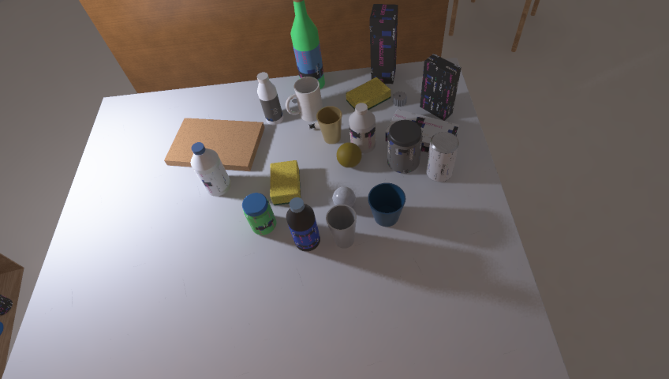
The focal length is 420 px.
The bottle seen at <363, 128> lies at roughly 107.0 centimeters from the camera.
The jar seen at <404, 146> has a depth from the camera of 101.2 centimeters.
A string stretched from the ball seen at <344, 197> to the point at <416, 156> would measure 21.2 centimeters.
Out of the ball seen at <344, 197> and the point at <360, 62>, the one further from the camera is the point at <360, 62>.
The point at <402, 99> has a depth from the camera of 122.1 centimeters.
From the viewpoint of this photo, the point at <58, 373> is 88.9 centimeters away.
